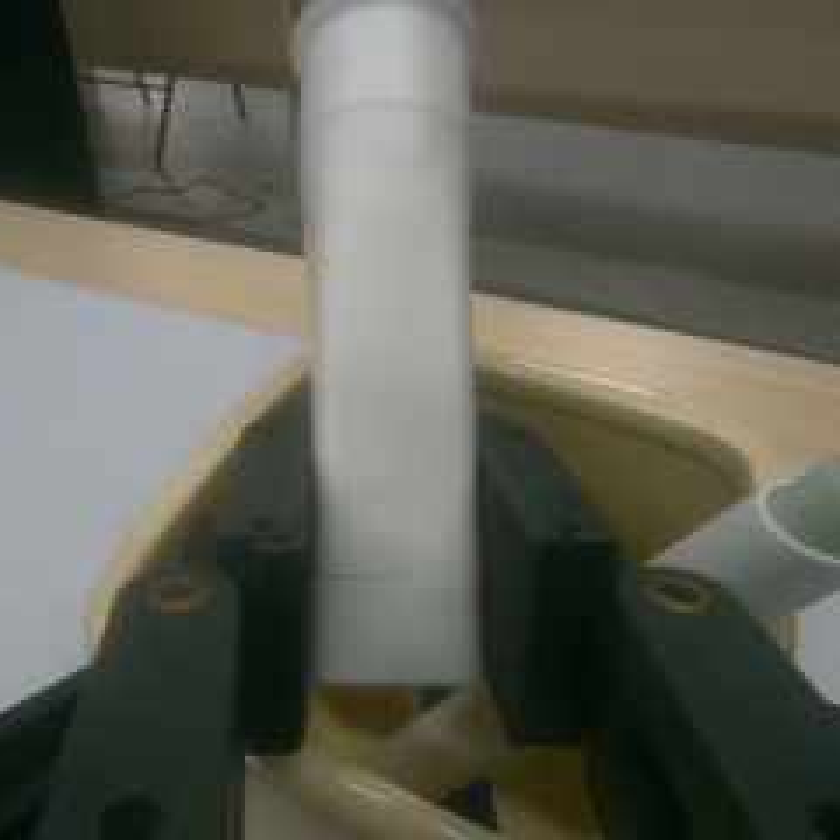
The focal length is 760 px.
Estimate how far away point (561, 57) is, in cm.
132.6
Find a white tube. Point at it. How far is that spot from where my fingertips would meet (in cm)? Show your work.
Where the fingertips would meet: pixel (374, 464), depth ≈ 11.2 cm
White tube: pixel (817, 533), depth ≈ 7.7 cm
Ahead = object depth − fingertip depth = 7.7 − 11.2 = -3.5 cm
Right of the fingertips ≈ 4.2 cm
Down from the fingertips ≈ 0.5 cm
Total distance = √(ahead² + right² + down²) = √((-3.5)² + 4.2² + 0.5²) = 5.5 cm
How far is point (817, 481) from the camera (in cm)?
7.8
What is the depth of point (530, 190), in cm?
195.0
